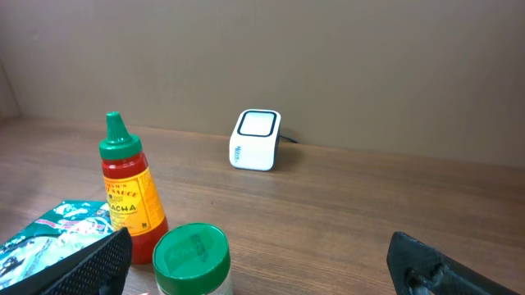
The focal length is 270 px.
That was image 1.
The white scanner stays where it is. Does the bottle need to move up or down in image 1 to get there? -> up
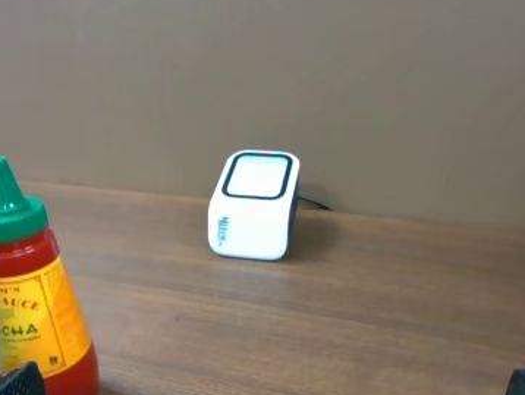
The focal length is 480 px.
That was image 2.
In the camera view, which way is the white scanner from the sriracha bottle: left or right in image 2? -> right
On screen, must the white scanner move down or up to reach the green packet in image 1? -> down
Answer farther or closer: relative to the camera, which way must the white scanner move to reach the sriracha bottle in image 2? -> closer
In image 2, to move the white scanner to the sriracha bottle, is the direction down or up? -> down
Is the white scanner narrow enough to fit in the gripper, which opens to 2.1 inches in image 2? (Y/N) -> N
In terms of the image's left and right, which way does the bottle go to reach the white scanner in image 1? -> right
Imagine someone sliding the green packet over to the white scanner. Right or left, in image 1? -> right
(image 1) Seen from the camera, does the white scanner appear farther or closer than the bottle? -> farther
